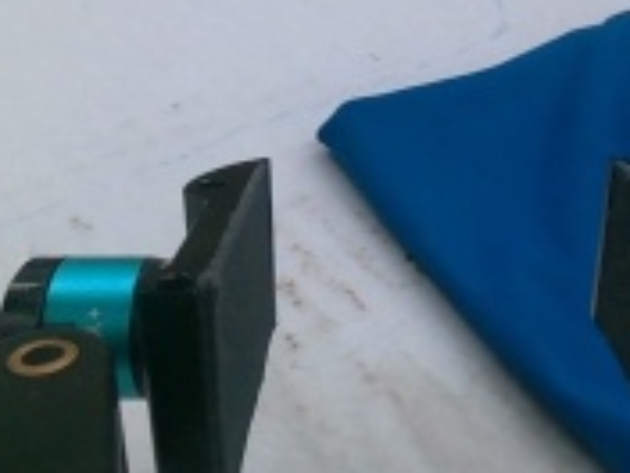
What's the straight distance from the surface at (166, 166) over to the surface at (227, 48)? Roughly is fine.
7 cm
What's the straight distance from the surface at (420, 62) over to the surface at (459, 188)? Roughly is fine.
7 cm
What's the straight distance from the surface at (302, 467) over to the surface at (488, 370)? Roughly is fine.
5 cm
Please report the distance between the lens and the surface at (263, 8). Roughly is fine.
30 cm
